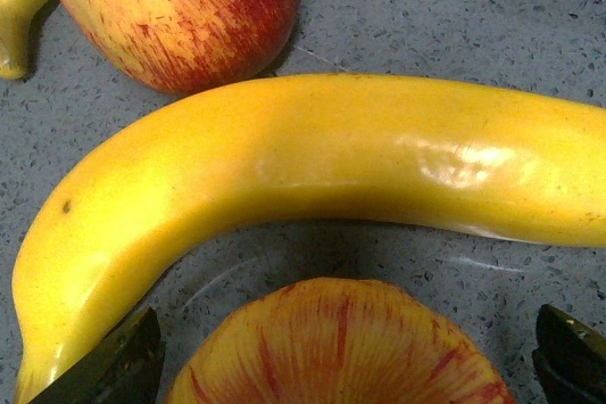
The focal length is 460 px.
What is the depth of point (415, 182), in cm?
11.0
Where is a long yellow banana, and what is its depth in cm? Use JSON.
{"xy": [333, 165], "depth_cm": 11.1}
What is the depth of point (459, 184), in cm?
10.9
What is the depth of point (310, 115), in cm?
11.2
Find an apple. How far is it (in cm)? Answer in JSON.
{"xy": [345, 394], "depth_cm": 7.0}
